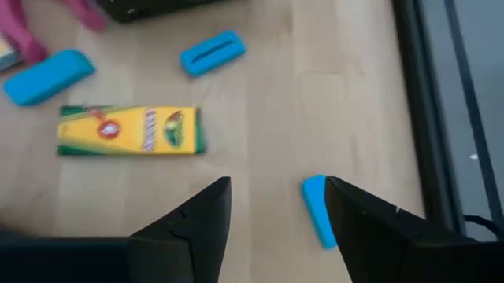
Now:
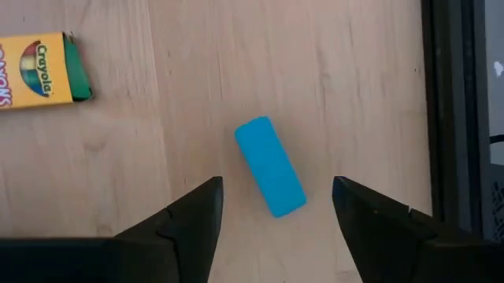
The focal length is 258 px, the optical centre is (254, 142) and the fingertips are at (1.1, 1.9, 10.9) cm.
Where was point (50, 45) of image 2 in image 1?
[187, 114]
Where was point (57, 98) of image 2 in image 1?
[183, 149]
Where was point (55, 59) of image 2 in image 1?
[188, 124]
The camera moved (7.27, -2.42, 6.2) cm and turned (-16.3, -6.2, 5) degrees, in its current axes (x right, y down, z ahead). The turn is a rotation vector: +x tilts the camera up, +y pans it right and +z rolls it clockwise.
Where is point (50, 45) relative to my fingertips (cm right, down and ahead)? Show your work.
Same point in image 1: (187, 114)
Lens distortion: small
Without the rotation = (187, 114) rotated by (16.3, 6.2, -5) degrees = (207, 42)
Shift in x = 207 - 50 = 157 px
Pixels from centre = 207 - 254 = -47 px
Depth = (focal length * move right - pixels from centre * move ahead) / shift = (258 * 7.27 - (-47) * 6.2) / 157 = (1875.66 - (-291.4)) / 157 = 2167.06 / 157 = 13.8 cm
Right of the camera ≈ -11.2 cm
Down from the camera ≈ -5.3 cm
Offset = (right, down, depth) - fingertips = (-11.2, -5.3, 13.8) - (1.1, 1.9, 10.9) = (-12.3, -7.2, 2.9) cm
Between the fingers? no
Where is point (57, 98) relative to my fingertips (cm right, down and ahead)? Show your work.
Same point in image 1: (183, 149)
Lens distortion: small
Without the rotation = (183, 149) rotated by (16.3, 6.2, -5) degrees = (208, 80)
Shift in x = 208 - 57 = 151 px
Pixels from centre = 208 - 254 = -46 px
Depth = (focal length * move right - pixels from centre * move ahead) / shift = (258 * 7.27 - (-46) * 6.2) / 151 = (1875.66 - (-285.2)) / 151 = 2160.86 / 151 = 14.3 cm
Right of the camera ≈ -11.1 cm
Down from the camera ≈ -2.5 cm
Offset = (right, down, depth) - fingertips = (-11.1, -2.5, 14.3) - (1.1, 1.9, 10.9) = (-12.2, -4.4, 3.4) cm
Between the fingers? no
